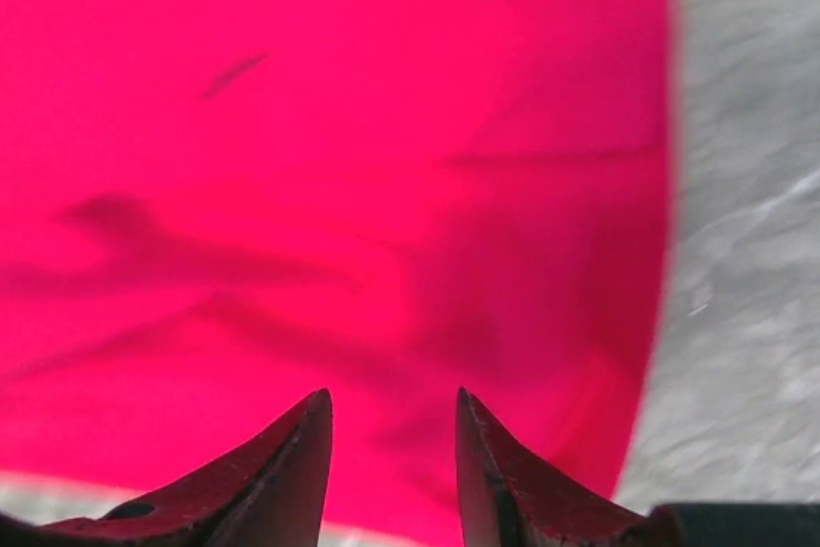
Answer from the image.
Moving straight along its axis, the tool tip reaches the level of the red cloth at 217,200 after 5.8 centimeters.
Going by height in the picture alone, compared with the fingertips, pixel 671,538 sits lower.
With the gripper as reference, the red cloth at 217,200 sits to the left.
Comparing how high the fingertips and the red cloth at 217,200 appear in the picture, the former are lower.
